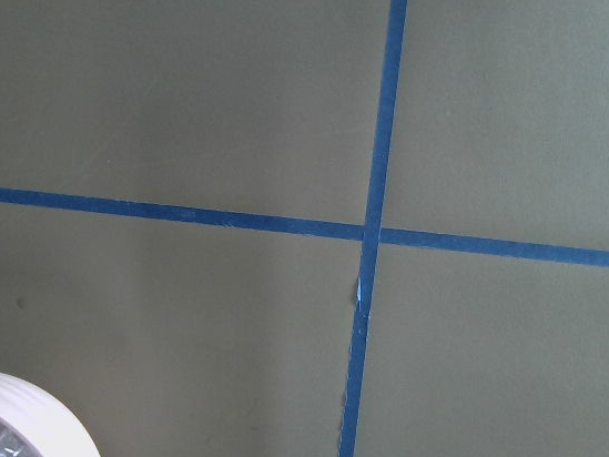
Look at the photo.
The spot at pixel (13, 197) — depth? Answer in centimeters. 33.9 centimeters.
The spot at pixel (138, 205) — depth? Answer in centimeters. 33.6 centimeters.
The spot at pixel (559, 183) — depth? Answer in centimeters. 32.4 centimeters.
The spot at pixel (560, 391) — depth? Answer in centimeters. 33.5 centimeters.
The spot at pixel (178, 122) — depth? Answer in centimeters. 33.0 centimeters.
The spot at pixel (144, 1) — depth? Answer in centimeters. 32.5 centimeters.
